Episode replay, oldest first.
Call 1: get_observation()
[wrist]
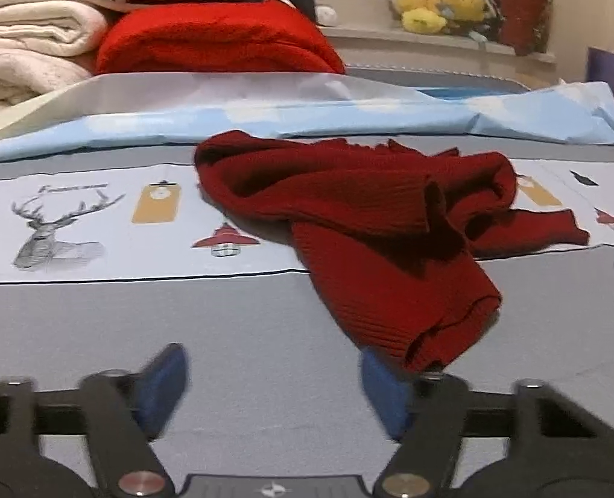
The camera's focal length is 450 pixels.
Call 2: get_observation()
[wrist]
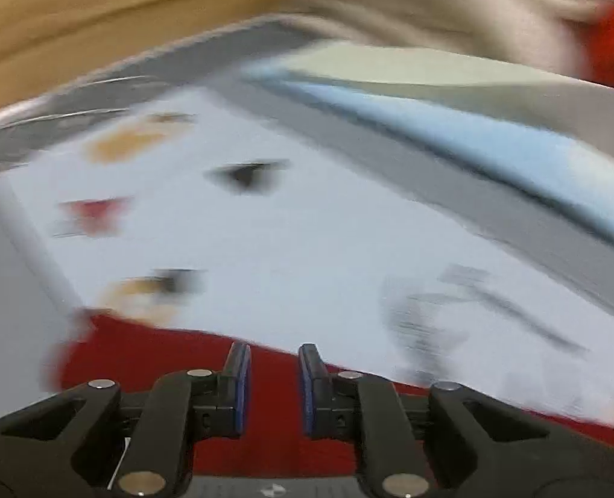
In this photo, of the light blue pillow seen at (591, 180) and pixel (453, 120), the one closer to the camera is the light blue pillow seen at (591, 180).
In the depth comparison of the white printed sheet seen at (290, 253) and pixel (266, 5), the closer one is the white printed sheet seen at (290, 253).
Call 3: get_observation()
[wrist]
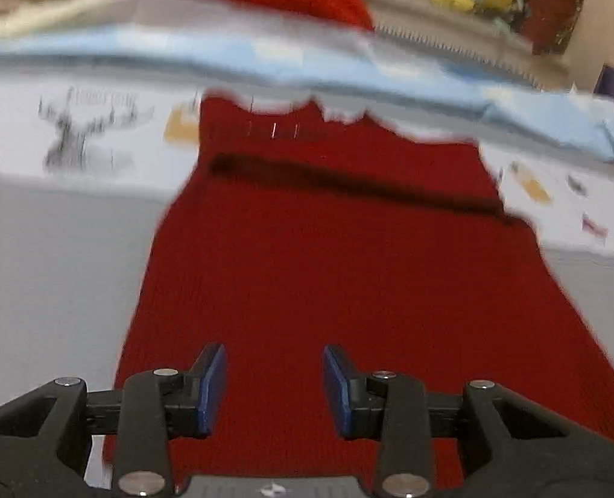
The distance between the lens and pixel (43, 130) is 54.5 cm.
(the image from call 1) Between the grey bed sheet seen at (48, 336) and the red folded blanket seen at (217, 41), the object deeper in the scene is the red folded blanket.
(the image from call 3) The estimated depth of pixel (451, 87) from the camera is 101.7 cm.
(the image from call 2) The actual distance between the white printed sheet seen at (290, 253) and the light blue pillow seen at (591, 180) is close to 36.5 cm.
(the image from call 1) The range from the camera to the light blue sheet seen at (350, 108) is 98.5 cm.
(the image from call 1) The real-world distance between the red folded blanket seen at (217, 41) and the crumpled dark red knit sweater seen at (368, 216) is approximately 65.6 cm.
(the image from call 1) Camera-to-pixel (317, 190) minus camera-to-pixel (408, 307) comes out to 12.4 cm.
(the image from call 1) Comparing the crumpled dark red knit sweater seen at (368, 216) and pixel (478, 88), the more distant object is pixel (478, 88).
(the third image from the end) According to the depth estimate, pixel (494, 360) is 39.2 cm from the camera.
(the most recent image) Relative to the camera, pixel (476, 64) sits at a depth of 139.7 cm.
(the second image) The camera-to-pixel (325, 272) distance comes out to 38.1 cm.
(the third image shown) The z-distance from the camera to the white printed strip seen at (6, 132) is 52.5 cm.
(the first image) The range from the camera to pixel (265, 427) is 33.3 cm.
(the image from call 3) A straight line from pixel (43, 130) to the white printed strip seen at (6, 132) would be 5.8 cm long.
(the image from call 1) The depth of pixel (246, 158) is 62.7 cm.
